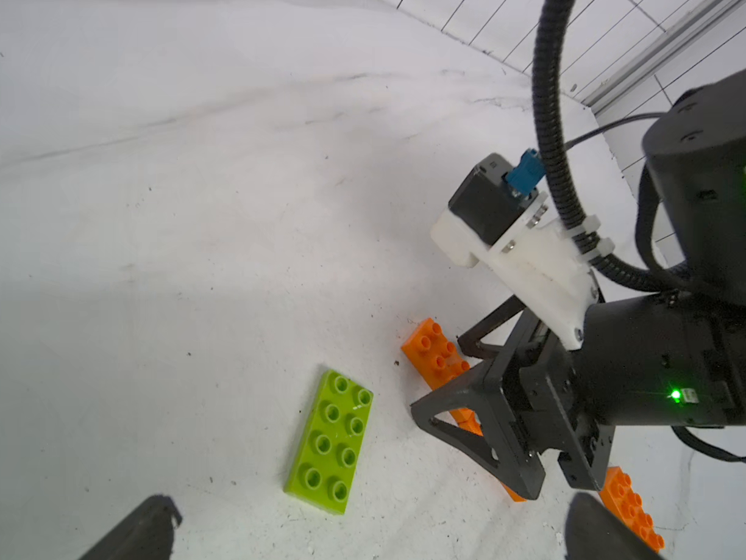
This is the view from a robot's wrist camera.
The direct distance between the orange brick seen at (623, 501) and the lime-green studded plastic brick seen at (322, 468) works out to 10.5 in.
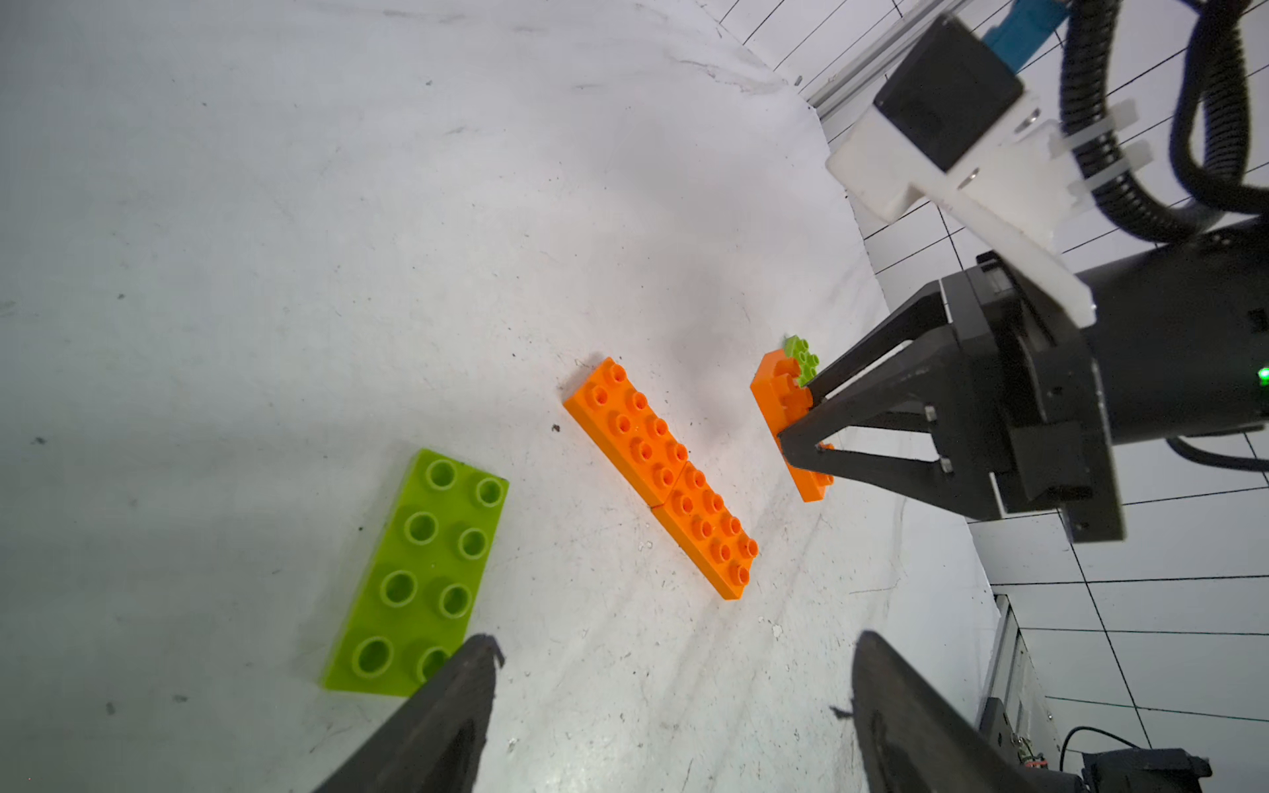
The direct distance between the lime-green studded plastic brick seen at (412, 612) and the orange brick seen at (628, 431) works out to 4.0 in.
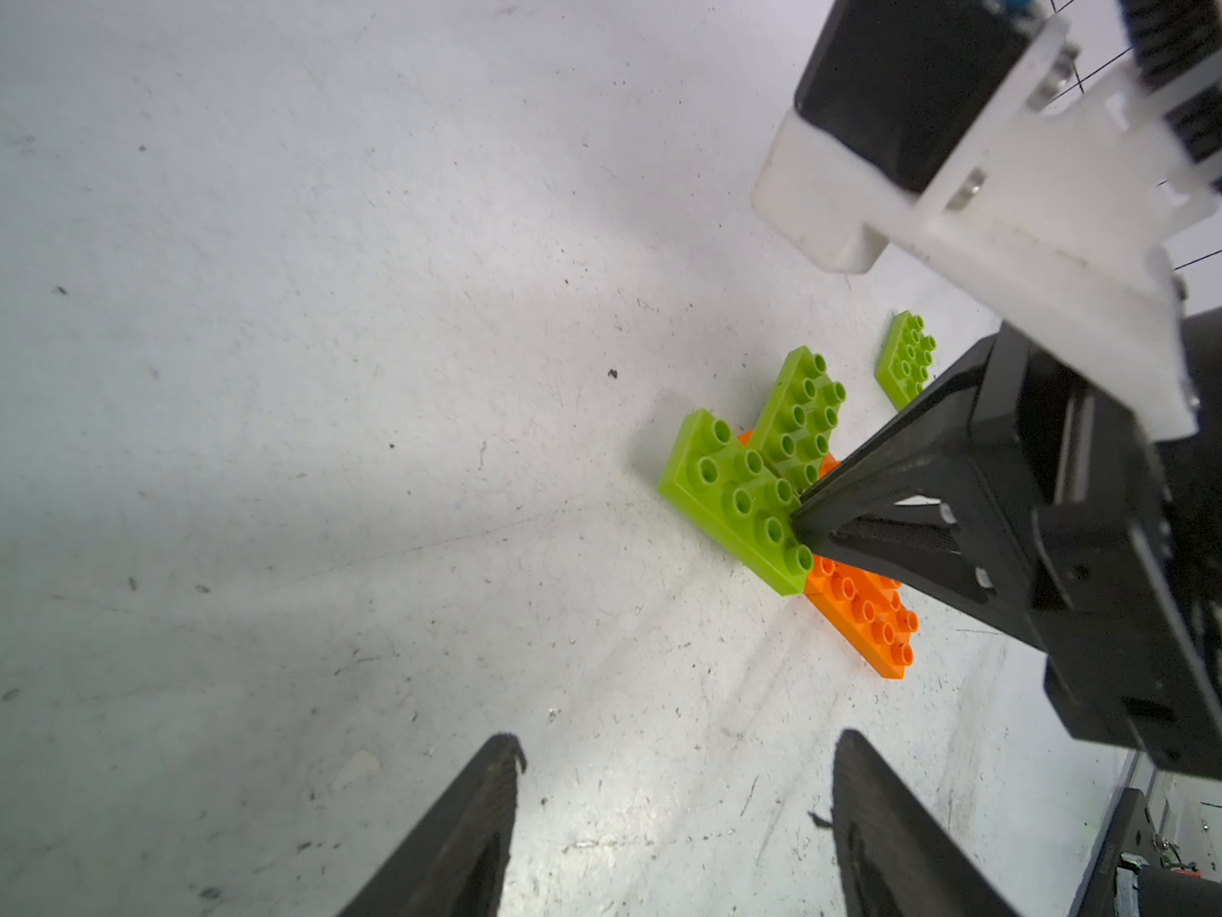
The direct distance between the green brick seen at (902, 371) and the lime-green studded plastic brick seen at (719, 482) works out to 7.2 in.
